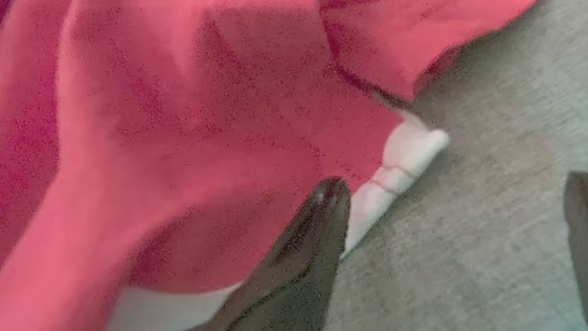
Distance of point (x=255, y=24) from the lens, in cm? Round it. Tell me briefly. Along the camera's viewing axis, point (x=255, y=24) is 12 cm out.
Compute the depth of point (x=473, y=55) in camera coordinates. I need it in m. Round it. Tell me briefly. The distance between the lens and point (x=473, y=55) is 0.14 m.
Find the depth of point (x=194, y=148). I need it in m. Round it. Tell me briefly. The estimated depth of point (x=194, y=148) from the camera is 0.13 m.
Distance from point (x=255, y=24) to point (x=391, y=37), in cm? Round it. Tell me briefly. The vector from point (x=391, y=37) to point (x=255, y=24) has a length of 4 cm.
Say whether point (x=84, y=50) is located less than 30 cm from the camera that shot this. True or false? true
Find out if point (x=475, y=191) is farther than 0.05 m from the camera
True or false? true
